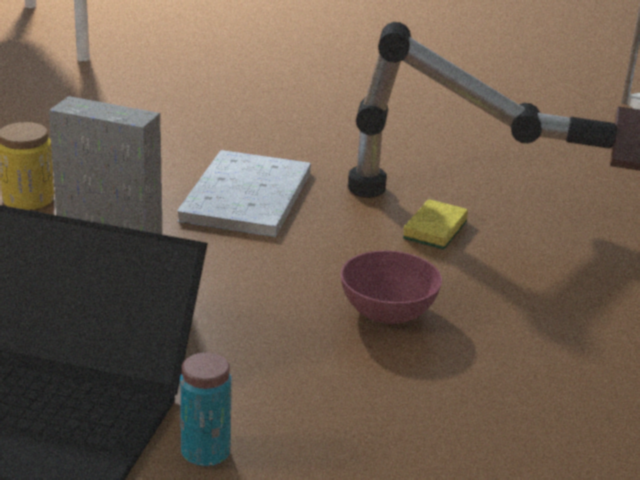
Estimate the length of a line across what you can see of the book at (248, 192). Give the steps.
Physical size ≈ 17.6 cm
Edge pixels: (195, 185), (295, 200)
Size in the image = √((295 - 195)² + (200 - 185)²) = 101 px
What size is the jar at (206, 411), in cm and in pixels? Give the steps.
Physical size ≈ 13.8 cm
Edge pixels: (206, 353), (206, 465)
Size in the image = 465 - 353 = 112 px
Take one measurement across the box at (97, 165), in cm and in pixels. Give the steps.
Physical size ≈ 16.8 cm
Edge pixels: (53, 166), (160, 164)
Size in the image = √((160 - 53)² + (166 - 164)²) = 107 px
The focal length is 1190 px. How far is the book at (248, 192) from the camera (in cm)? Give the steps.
Depth = focal length × physical size / size in the image = 1190 × 17.6 / 101 = 207.4 cm
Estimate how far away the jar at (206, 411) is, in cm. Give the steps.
Depth = focal length × physical size / size in the image = 1190 × 13.8 / 112 = 146.6 cm
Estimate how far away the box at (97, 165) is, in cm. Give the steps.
Depth = focal length × physical size / size in the image = 1190 × 16.8 / 107 = 186.8 cm
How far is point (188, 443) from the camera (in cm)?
142.6
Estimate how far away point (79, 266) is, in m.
1.590
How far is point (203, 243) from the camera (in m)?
1.561
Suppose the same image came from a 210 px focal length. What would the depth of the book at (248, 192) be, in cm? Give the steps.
Depth = focal length × physical size / size in the image = 210 × 17.6 / 101 = 36.6 cm
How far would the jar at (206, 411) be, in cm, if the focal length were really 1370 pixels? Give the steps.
Depth = focal length × physical size / size in the image = 1370 × 13.8 / 112 = 168.8 cm
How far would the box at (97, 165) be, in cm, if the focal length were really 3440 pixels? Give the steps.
Depth = focal length × physical size / size in the image = 3440 × 16.8 / 107 = 540.1 cm
